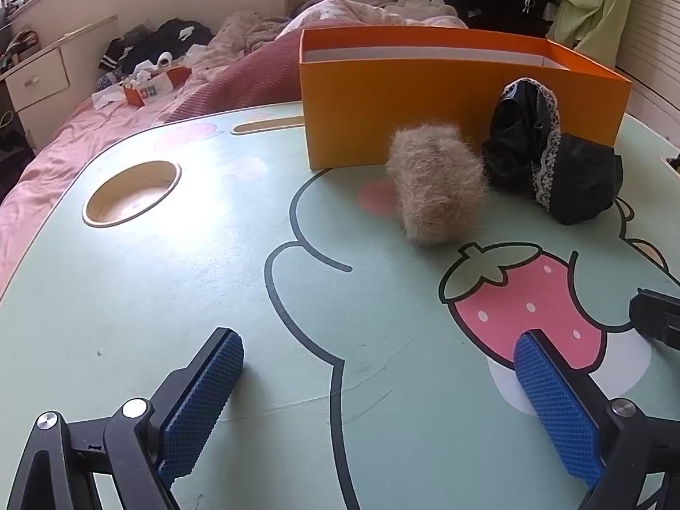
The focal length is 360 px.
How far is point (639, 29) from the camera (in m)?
0.706
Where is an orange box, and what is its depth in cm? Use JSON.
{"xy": [370, 82], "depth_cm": 17.5}
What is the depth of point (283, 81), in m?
0.315
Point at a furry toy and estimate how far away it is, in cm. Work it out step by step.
Location: (437, 176)
Opposite edges: (396, 192), (482, 171)
Span in pixels = √((482 − 396)² + (192 − 171)²) = 89 px
True span ≈ 3.9 cm
Distance from the camera = focal length × true span / span in pixels = 360 × 3.9 / 89 = 15.8 cm
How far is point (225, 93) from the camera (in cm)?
31.6
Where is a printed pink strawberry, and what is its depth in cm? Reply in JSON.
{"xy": [498, 293], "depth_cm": 14.1}
